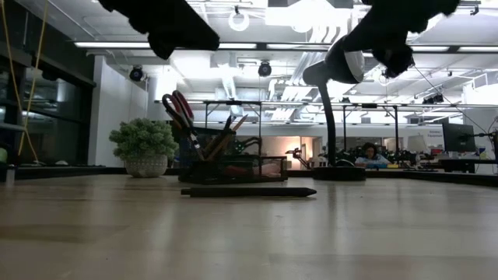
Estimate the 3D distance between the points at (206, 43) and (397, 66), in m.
0.286
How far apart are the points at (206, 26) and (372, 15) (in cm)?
21.1
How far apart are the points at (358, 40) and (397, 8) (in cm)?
5.2
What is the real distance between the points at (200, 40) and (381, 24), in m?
0.221
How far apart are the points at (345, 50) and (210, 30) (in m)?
0.178
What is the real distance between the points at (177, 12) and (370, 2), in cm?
28.8
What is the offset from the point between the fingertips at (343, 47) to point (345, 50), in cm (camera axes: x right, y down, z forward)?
0.2, 0.4, -0.2
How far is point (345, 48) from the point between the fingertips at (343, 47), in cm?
0.5
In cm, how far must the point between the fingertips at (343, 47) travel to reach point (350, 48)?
0.9
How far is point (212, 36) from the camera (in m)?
0.293
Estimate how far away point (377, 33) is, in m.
0.316
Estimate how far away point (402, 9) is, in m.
0.295
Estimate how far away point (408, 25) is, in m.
0.331
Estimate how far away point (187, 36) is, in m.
0.288
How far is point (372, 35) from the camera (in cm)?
31.8
